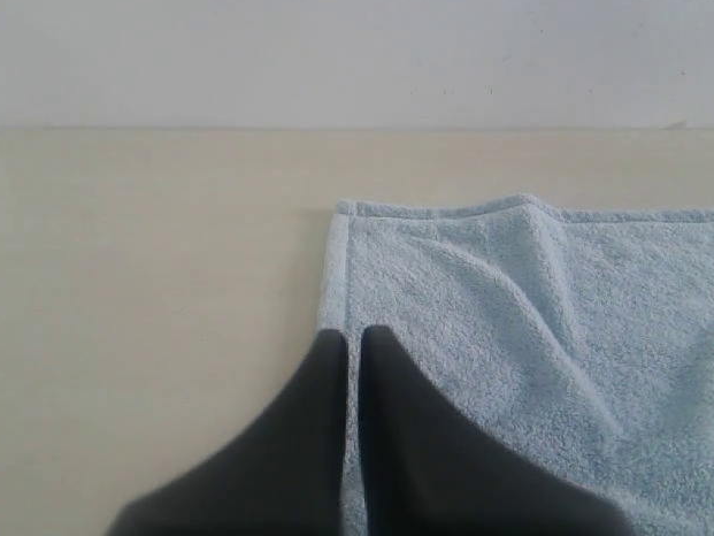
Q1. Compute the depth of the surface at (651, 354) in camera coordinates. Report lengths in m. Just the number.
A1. 0.361

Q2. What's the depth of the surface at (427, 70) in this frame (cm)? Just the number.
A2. 63.2

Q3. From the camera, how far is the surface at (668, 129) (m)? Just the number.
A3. 0.665

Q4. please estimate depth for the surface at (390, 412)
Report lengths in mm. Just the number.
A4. 82

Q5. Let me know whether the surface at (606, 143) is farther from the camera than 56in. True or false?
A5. false

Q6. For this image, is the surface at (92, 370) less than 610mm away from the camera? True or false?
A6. true

